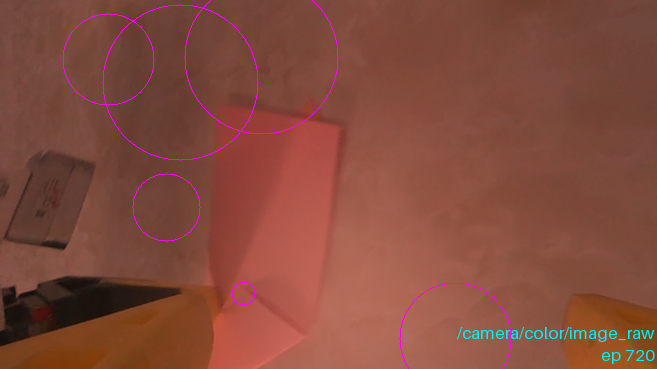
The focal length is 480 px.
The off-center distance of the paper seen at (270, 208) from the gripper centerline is 0.062 metres to the left.
